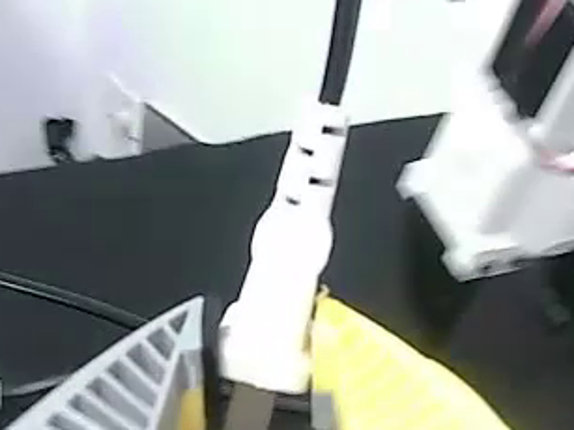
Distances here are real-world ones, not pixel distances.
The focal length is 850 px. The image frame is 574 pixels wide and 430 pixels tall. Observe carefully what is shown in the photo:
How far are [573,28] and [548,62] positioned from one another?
0.033 ft

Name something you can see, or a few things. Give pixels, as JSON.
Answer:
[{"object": "white two-prong plug", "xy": [273, 320]}]

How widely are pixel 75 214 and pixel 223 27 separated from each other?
2.502 ft

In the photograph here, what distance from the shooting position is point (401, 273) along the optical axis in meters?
0.442

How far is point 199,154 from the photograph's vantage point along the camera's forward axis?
0.538m

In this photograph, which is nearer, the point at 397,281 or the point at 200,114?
the point at 397,281

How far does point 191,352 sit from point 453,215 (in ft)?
0.471

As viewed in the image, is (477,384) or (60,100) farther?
(60,100)

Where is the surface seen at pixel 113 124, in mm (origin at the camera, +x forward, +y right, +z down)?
(1454, -300, -156)

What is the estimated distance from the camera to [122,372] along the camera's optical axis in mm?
107

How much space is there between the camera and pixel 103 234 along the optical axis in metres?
0.439

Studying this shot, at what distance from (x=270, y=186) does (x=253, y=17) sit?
2.142 ft

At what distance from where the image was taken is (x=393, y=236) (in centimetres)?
47.6

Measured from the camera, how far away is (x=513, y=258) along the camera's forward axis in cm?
24.2

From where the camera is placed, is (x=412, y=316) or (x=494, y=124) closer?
(x=494, y=124)

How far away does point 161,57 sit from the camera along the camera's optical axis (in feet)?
4.291

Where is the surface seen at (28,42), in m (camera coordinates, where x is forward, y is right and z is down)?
(1.517, -0.465, -0.312)

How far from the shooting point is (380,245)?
18.33 inches
